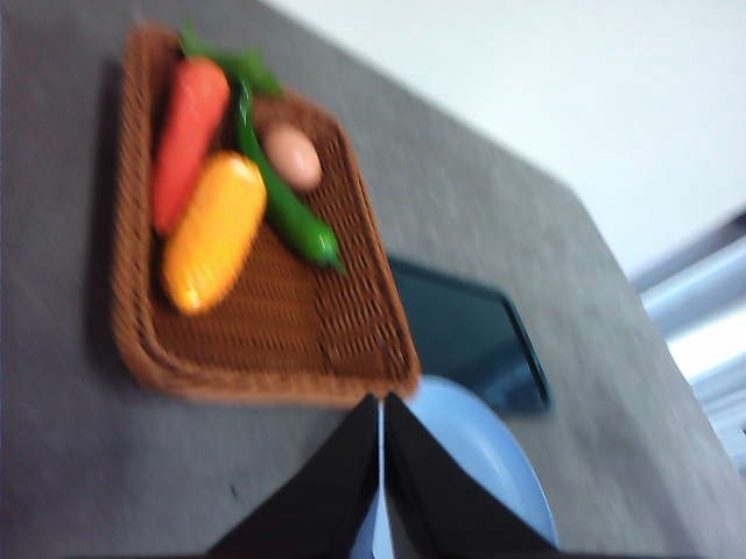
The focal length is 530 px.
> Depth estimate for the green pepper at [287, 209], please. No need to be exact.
16 in
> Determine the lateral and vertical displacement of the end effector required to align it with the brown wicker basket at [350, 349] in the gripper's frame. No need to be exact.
left: 1 in; down: 4 in
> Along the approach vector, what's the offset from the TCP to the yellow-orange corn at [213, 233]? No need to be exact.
8 in
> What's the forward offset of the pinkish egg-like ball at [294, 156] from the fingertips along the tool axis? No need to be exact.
14 in
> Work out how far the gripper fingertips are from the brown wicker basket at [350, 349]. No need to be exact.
10 in
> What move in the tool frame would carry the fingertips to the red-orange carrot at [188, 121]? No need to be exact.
left: 5 in; up: 2 in; forward: 11 in
